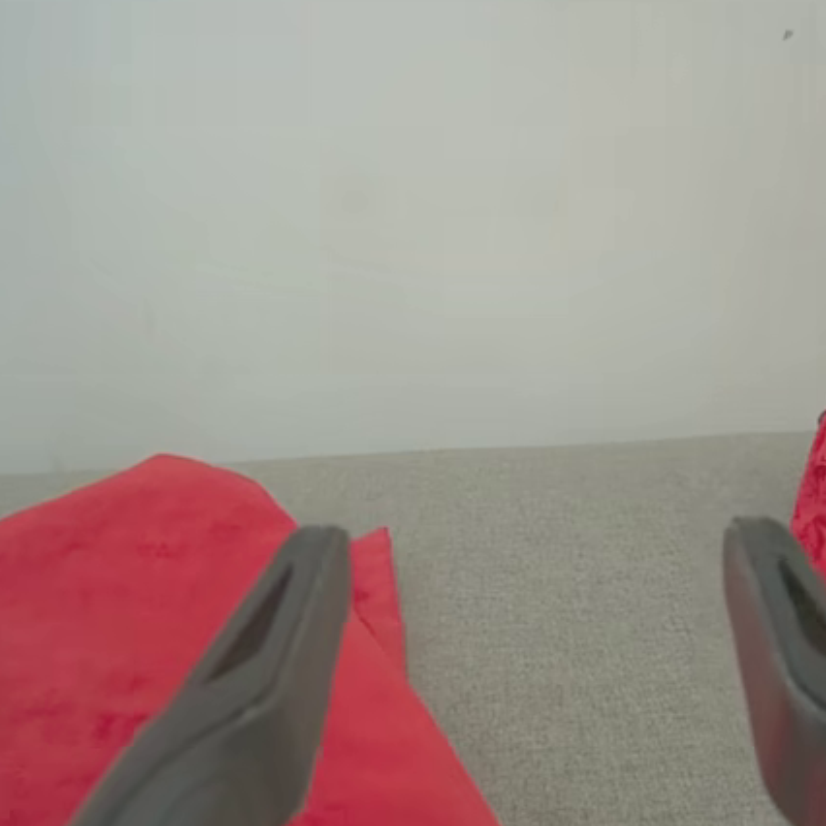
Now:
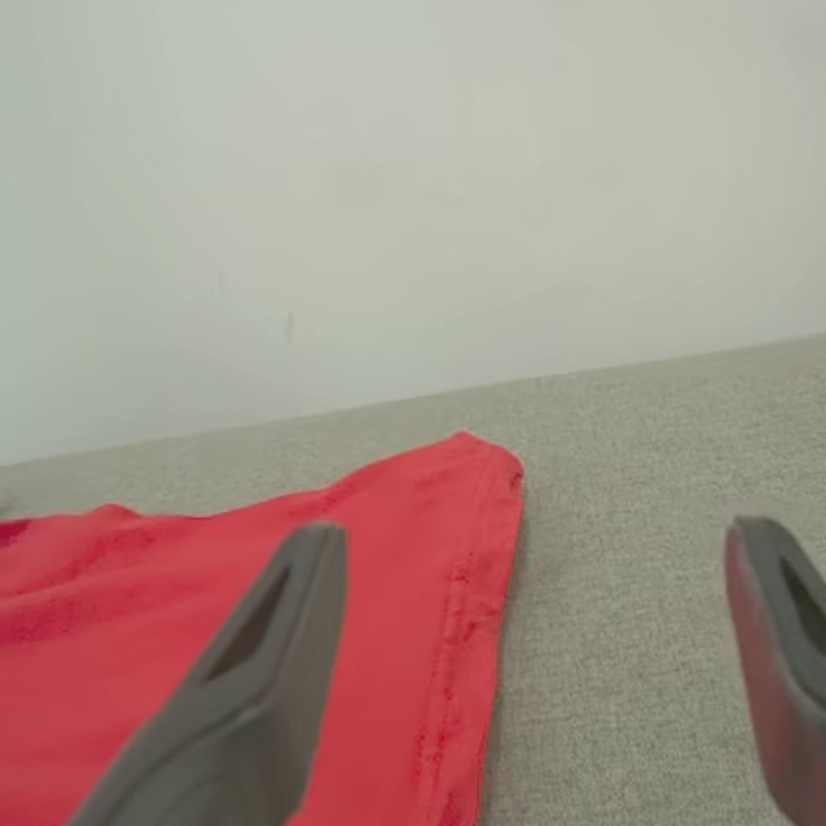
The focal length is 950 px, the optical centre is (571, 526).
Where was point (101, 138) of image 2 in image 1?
[46, 176]
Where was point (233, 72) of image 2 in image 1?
[181, 132]
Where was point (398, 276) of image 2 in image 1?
[319, 334]
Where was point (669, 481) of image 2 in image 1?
[534, 572]
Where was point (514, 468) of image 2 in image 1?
[403, 544]
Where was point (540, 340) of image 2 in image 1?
[448, 407]
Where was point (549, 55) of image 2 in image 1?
[479, 155]
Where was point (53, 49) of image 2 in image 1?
[9, 88]
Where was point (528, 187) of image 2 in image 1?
[449, 268]
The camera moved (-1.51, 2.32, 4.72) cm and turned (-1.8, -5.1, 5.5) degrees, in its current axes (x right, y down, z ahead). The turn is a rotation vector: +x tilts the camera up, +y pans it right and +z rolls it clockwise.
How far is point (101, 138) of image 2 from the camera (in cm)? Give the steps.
Same point in image 1: (46, 176)
Lens distortion: small
Without the rotation = (46, 176) rotated by (1.8, 5.1, -5.5) degrees = (116, 205)
Parallax in y = 205 - 138 = 67 px
Pixels from centre = 205 - 526 = -321 px
Depth = (focal length * move down - pixels from centre * move ahead) / parallax = (950 * 2.32 - (-321) * 4.72) / 67 = (2204 - (-1515.12)) / 67 = 3719.12 / 67 = 55.5 cm
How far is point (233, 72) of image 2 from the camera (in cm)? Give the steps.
Same point in image 1: (181, 132)
Lens distortion: small
Without the rotation = (181, 132) rotated by (1.8, 5.1, -5.5) degrees = (236, 145)
Parallax in y = 145 - 72 = 73 px
Pixels from centre = 145 - 526 = -381 px
Depth = (focal length * move down - pixels from centre * move ahead) / parallax = (950 * 2.32 - (-381) * 4.72) / 73 = (2204 - (-1798.32)) / 73 = 4002.32 / 73 = 54.8 cm
